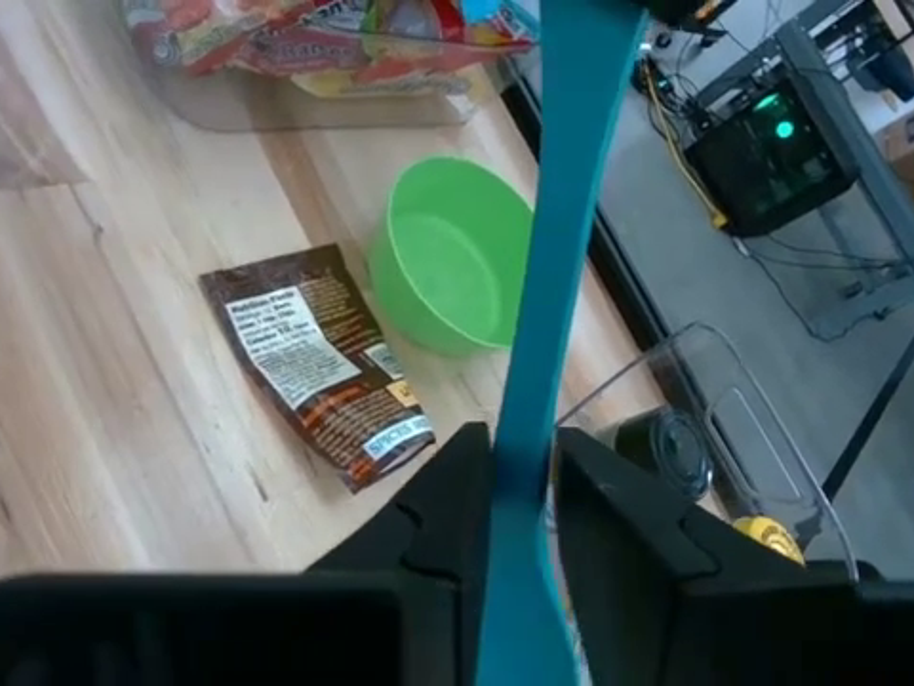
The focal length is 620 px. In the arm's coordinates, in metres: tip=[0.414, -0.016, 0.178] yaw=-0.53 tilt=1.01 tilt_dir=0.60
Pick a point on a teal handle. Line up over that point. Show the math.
Teal handle: at (528, 423)
Going straight down, the gripper lands at: (223, 584)
Error right in the image ≈ -0.011 m (measured in the arm's xy plane; from this camera angle, the point appears right of the landing spot)
Error up in the image ≈ -0.002 m
Image right, in the arm's axes = (cos(yaw), sin(yaw)) = (cos(-0.53), sin(-0.53)) = (0.863, -0.506)
Image up, in the arm's axes = (-sin(yaw), cos(yaw)) = (0.506, 0.863)
Move = error right × image right + error up × image up = -0.011 × (0.863, -0.506) + (-0.002) × (0.506, 0.863) = (-0.011, 0.004) m
Target = tip + move = (0.414, -0.016) + (-0.011, 0.004) = (0.403, -0.012) m
Length of the move = √((-0.011)² + 0.004²) = 0.012 m
Lined up before moving (within 0.02 m)? 0.012 < 0.02, so yes
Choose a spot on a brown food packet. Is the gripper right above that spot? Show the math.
Brown food packet: at (315, 366)
Going straight down, the gripper lands at: (223, 584)
Error right in the image ≈ 0.021 m
Error up in the image ≈ 0.099 m
Image right, in the arm's axes = (cos(yaw), sin(yaw)) = (cos(-0.53), sin(-0.53)) = (0.863, -0.506)
Image up, in the arm's axes = (-sin(yaw), cos(yaw)) = (0.506, 0.863)
Move = error right × image right + error up × image up = 0.021 × (0.863, -0.506) + 0.099 × (0.506, 0.863) = (0.068, 0.075) m
Target = tip + move = (0.414, -0.016) + (0.068, 0.075) = (0.482, 0.059) m
Length of the move = √(0.068² + 0.075²) = 0.101 m
Lined up (within 0.02 m)? 0.101 ≥ 0.02, so no
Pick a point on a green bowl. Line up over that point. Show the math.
Green bowl: at (456, 256)
Going straight down, the gripper lands at: (223, 584)
Error right in the image ≈ 0.104 m
Error up in the image ≈ 0.205 m
Image right, in the arm's axes = (cos(yaw), sin(yaw)) = (cos(-0.53), sin(-0.53)) = (0.863, -0.506)
Image up, in the arm's axes = (-sin(yaw), cos(yaw)) = (0.506, 0.863)
Move = error right × image right + error up × image up = 0.104 × (0.863, -0.506) + 0.205 × (0.506, 0.863) = (0.193, 0.124) m
Target = tip + move = (0.414, -0.016) + (0.193, 0.124) = (0.607, 0.108) m
Length of the move = √(0.193² + 0.124²) = 0.229 m
Lined up before moving (within 0.02 m)? 0.229 ≥ 0.02, so no
